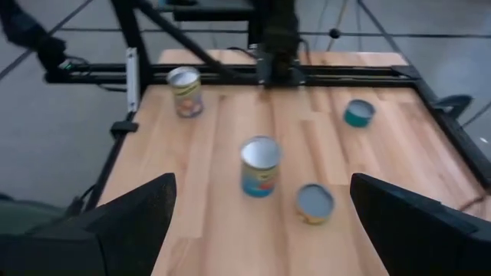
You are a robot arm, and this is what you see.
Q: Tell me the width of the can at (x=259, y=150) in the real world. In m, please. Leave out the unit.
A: 0.058
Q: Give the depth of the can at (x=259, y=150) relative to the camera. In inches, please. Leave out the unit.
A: 16.3
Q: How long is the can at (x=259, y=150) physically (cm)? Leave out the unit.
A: 11.0
